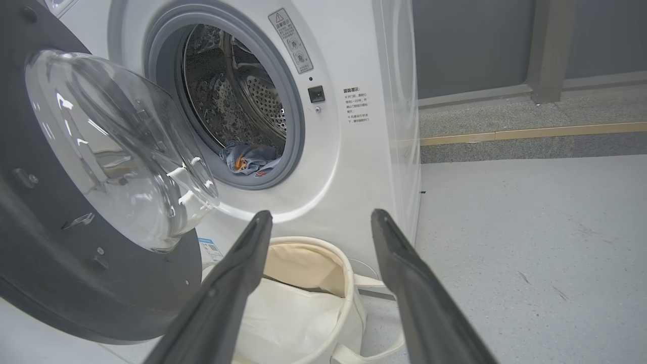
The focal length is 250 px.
Prompt: What depth would a depth sensor at the camera report for the point at (520, 185)? Tell me briefly.
Response: Close to 80.1 centimetres.

Prompt: Report the point-to-point distance between the point at (431, 91) and the point at (297, 132). Tell me briefly.
Response: Approximately 101.6 centimetres.

Prompt: Tell me how far into the scene the point at (63, 208) sits, measured from the camera. Answer in a sentence.
Response: That's 19.9 centimetres.

Prompt: Tell me whether the point at (263, 124) is closer to the camera than the point at (297, 132).
Response: no

